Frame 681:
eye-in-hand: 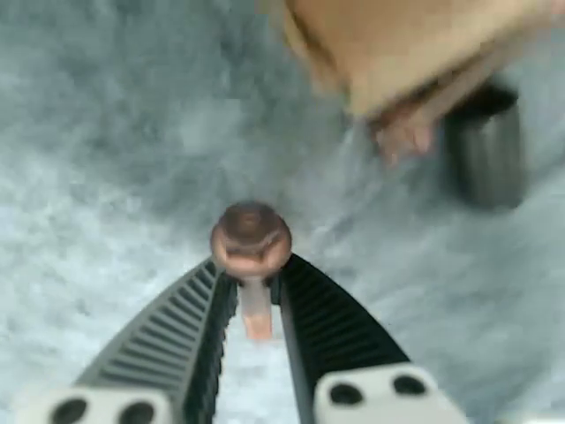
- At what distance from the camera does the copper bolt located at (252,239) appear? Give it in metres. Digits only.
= 0.107
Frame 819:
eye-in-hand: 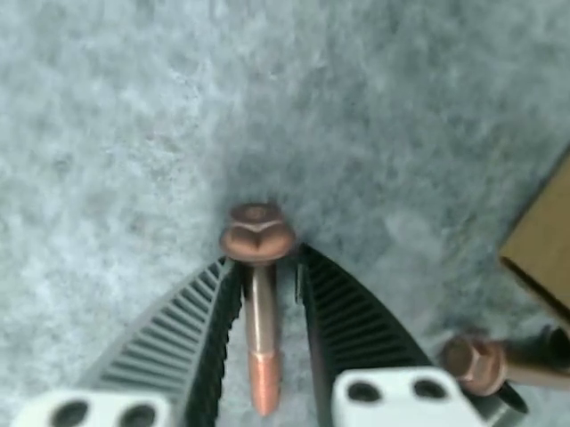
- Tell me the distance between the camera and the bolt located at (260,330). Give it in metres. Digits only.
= 0.122
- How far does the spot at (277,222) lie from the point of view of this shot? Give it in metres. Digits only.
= 0.108
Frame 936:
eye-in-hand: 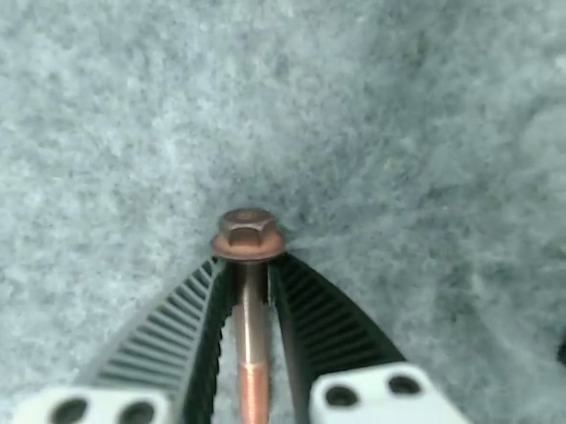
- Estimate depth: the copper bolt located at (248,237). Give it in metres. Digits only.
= 0.109
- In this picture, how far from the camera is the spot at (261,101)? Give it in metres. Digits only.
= 0.115
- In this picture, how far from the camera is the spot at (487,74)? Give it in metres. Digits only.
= 0.114
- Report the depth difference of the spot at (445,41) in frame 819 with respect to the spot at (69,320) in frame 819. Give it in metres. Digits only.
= -0.027
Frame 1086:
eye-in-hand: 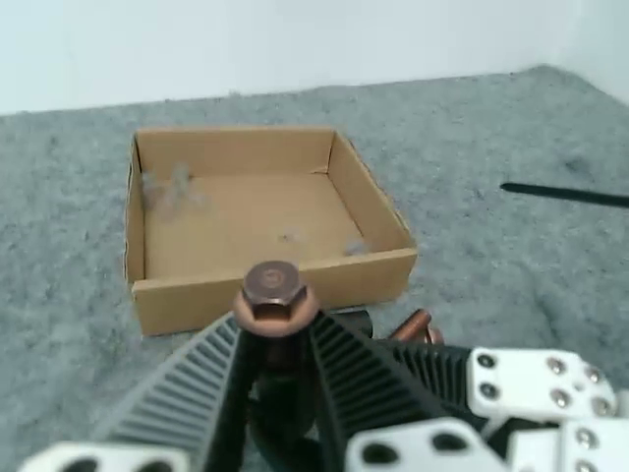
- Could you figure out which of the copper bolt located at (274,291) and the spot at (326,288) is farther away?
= spot at (326,288)
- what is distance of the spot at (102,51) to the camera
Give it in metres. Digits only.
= 0.421
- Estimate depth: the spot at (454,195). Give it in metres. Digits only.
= 0.397
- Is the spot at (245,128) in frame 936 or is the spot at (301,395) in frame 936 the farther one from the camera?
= spot at (245,128) in frame 936
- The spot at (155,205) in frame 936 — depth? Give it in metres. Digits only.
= 0.122
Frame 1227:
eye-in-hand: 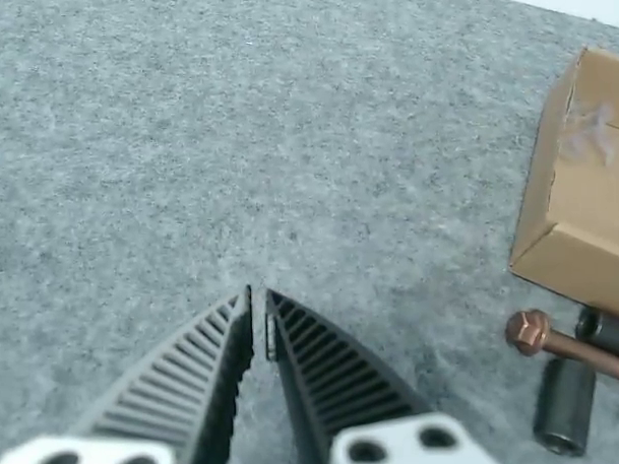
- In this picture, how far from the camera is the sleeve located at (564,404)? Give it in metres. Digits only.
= 0.173
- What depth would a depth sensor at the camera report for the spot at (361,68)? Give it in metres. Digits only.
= 0.286
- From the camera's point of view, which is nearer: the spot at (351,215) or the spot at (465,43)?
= spot at (351,215)
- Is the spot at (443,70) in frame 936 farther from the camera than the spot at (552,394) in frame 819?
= Nope.
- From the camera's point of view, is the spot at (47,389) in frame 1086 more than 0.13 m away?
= Yep.
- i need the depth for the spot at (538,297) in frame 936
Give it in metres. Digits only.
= 0.132
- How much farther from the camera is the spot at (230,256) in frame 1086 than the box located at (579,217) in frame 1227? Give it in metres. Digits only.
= 0.070
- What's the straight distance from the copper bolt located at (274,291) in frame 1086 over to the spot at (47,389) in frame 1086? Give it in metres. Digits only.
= 0.169
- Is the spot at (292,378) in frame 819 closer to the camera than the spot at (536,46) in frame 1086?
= Yep.
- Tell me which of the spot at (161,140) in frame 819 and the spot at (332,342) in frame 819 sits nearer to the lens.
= spot at (332,342) in frame 819
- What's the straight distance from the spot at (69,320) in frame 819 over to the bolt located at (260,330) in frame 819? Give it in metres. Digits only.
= 0.065
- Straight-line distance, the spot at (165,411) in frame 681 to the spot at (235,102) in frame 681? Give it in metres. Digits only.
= 0.075
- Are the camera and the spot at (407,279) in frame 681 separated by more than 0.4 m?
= Nope.
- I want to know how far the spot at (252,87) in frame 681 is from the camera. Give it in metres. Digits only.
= 0.105
